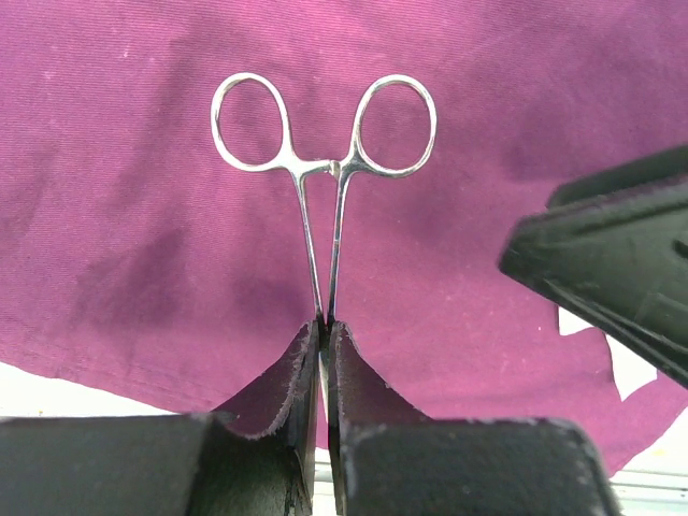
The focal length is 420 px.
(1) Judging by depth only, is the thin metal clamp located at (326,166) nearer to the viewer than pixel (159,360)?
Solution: yes
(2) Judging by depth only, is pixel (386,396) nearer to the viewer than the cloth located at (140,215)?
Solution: yes
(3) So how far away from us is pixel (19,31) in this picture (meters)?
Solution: approximately 0.121 meters
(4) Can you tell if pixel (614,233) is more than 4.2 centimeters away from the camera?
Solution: yes
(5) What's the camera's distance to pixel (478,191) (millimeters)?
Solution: approximately 165 millimeters
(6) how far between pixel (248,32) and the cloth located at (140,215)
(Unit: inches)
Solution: approximately 2.8 inches
